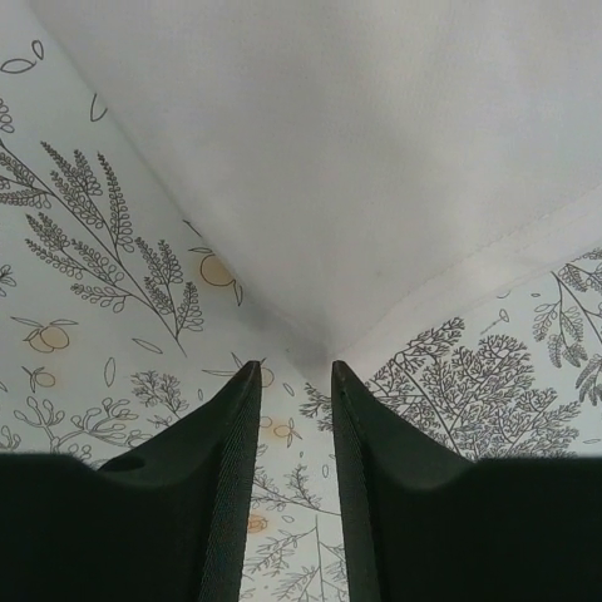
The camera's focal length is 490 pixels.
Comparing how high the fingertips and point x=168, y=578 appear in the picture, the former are higher.
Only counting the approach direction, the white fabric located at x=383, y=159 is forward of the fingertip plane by 0.03 m.
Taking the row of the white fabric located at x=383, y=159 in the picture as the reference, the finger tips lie below it.
